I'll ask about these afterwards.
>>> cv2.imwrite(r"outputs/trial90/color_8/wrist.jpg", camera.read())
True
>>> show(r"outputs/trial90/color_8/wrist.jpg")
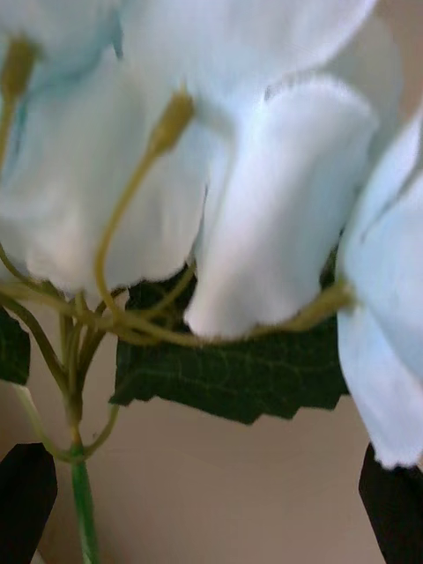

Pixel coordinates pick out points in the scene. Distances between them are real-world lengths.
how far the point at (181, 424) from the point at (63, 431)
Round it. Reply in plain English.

Taking depth into account, the point at (181, 424) and the point at (63, 431) are 5 centimeters apart.

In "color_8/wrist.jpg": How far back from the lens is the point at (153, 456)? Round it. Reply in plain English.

From the look of it, the point at (153, 456) is 13 centimeters from the camera.

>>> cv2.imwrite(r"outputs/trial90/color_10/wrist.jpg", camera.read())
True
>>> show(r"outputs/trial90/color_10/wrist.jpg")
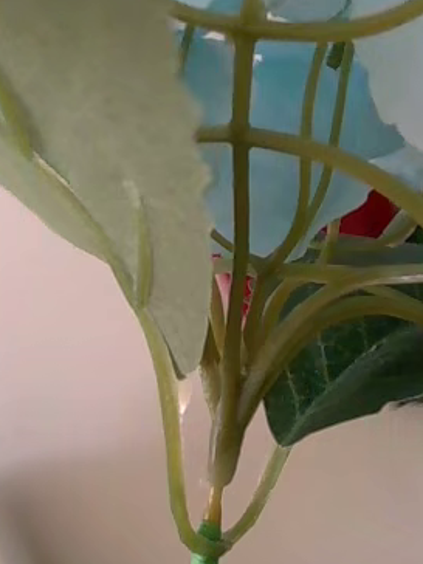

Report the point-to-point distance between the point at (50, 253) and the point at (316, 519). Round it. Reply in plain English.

In the real scene, the point at (50, 253) and the point at (316, 519) are separated by 18 centimeters, point to point.

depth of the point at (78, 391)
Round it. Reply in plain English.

The range from the camera to the point at (78, 391) is 29 centimeters.

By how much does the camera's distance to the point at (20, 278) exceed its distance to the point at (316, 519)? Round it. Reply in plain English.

From the camera, the point at (20, 278) is more distant than the point at (316, 519) by 4 centimeters.

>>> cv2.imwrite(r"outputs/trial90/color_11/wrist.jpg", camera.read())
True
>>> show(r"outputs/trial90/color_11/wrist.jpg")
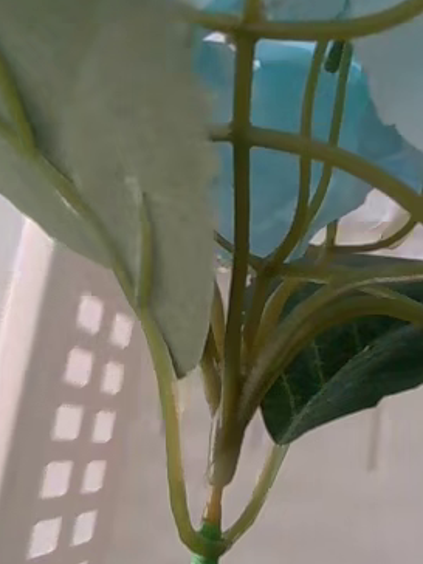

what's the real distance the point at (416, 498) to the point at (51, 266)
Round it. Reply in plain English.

As the crow flies, the point at (416, 498) to the point at (51, 266) is 21 centimeters.

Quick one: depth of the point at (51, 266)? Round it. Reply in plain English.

The point at (51, 266) appears at a camera distance of 25 centimeters.

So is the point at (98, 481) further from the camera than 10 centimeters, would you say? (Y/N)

Y

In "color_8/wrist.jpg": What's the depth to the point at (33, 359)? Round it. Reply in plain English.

The camera's distance to the point at (33, 359) comes out to 13 centimeters.

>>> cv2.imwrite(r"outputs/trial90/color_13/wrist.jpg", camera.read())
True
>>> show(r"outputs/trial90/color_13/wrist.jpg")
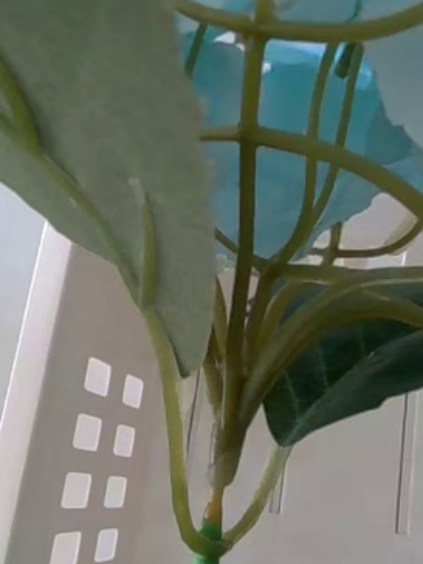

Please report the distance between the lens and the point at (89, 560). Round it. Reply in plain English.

Relative to the camera, the point at (89, 560) sits at a depth of 27 centimeters.

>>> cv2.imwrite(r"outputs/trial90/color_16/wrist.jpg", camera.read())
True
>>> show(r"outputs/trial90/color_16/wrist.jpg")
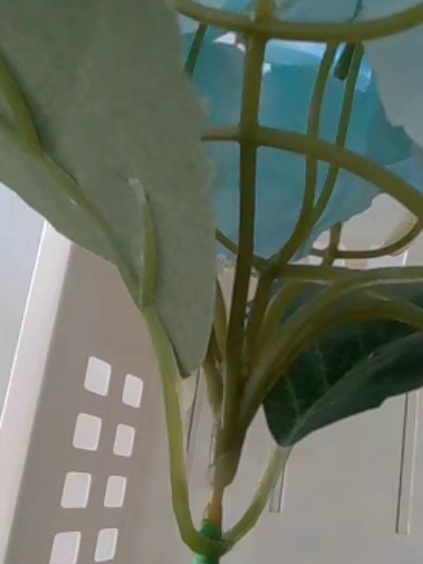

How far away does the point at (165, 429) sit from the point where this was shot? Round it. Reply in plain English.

Measured from the camera, the point at (165, 429) is 32 centimeters away.

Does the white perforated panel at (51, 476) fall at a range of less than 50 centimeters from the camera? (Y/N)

Y

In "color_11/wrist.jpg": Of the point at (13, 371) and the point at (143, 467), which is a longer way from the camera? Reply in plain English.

Of the point at (13, 371) and the point at (143, 467), the one farther from the camera is the point at (143, 467).

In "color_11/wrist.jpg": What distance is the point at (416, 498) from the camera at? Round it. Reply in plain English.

The range from the camera to the point at (416, 498) is 29 centimeters.

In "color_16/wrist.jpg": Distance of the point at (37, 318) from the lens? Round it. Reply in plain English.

The z-distance from the camera to the point at (37, 318) is 24 centimeters.

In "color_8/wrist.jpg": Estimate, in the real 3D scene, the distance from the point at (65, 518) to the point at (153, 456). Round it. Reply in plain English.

The straight-line distance between the point at (65, 518) and the point at (153, 456) is 4 centimeters.

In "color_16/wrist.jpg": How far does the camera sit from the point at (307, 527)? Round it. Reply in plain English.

The depth at the point at (307, 527) is 29 centimeters.

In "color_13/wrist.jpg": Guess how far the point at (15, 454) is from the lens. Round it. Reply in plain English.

The photo places the point at (15, 454) at a depth of 23 centimeters.

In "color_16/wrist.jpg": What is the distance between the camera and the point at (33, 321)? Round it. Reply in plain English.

The camera is separated from the point at (33, 321) by 24 centimeters.

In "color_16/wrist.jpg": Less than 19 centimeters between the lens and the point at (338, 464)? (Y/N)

N

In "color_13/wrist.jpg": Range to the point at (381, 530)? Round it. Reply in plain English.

From the lens, the point at (381, 530) is about 28 centimeters away.

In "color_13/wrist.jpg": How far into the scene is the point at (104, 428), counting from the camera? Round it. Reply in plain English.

The z-distance from the camera to the point at (104, 428) is 28 centimeters.

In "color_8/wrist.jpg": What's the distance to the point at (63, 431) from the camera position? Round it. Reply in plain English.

From where the picture was taken, the point at (63, 431) is about 13 centimeters away.

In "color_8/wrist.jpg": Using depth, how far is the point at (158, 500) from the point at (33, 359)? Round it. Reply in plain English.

Measured point to point, the point at (158, 500) and the point at (33, 359) are 7 centimeters apart.

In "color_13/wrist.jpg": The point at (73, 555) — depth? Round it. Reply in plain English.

The point at (73, 555) lies at roughly 26 centimeters from the camera.

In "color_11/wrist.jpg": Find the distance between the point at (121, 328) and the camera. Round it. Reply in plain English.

The depth at the point at (121, 328) is 31 centimeters.

